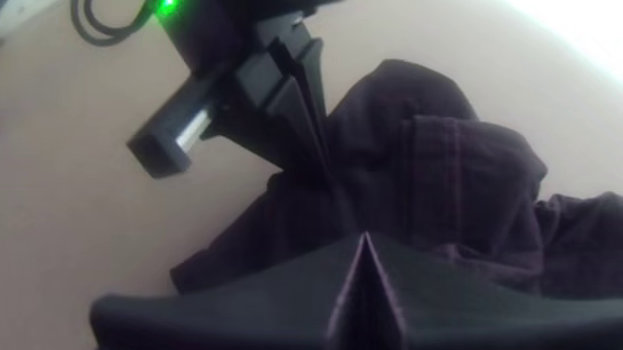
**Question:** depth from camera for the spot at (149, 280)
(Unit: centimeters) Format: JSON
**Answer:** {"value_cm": 26.2}

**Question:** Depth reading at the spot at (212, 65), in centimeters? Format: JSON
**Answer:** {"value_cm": 17.8}

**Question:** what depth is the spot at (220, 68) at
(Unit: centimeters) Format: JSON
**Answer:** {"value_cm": 17.6}

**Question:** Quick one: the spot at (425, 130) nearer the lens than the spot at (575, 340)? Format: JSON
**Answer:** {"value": false}

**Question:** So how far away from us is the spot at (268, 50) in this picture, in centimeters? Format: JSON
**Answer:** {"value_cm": 19.3}

